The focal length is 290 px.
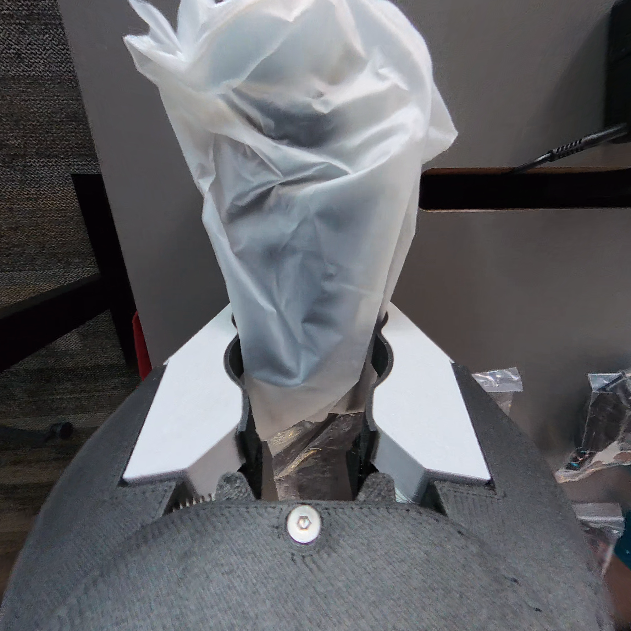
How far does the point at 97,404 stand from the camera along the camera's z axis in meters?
0.97

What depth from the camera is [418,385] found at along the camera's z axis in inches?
3.25

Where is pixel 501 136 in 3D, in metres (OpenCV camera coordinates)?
(0.092, -0.088, 0.146)

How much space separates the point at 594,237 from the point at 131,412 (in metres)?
0.24

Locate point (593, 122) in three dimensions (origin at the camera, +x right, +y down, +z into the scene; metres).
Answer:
(0.138, -0.095, 0.147)

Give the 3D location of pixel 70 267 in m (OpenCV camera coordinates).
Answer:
(-0.692, -0.132, 0.805)

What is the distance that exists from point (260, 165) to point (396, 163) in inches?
1.47

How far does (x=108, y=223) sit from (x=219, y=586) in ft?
3.02

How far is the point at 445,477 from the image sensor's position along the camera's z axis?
0.06 meters

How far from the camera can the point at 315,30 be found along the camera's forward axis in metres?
0.07

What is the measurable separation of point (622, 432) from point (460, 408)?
0.694 feet

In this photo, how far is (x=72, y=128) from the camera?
0.70 metres

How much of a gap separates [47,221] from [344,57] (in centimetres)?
100.9

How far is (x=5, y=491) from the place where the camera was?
1071 mm

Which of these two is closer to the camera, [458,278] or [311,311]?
[311,311]

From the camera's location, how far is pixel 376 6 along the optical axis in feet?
0.26

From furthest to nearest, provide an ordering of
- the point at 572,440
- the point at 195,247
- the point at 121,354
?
the point at 121,354 > the point at 572,440 > the point at 195,247

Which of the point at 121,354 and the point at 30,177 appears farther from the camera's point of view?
the point at 121,354

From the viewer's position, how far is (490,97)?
0.459ft

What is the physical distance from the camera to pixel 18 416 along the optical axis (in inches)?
37.72

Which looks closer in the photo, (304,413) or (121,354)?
(304,413)

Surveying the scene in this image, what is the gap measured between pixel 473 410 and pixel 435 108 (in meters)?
0.09

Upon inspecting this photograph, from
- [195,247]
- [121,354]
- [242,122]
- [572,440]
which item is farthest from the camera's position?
[121,354]
